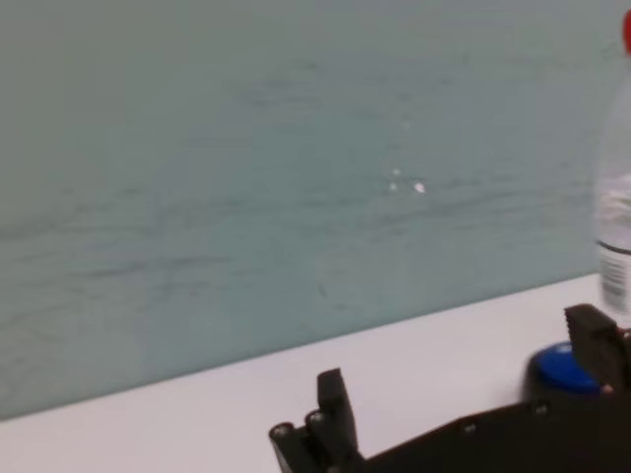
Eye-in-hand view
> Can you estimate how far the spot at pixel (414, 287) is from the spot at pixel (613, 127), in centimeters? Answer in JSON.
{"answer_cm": 32.1}
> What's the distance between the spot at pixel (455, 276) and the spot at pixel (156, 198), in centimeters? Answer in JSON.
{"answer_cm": 28.9}
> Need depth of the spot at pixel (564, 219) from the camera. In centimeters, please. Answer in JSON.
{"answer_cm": 60.6}
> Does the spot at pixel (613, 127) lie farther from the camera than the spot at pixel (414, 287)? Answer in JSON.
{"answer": false}
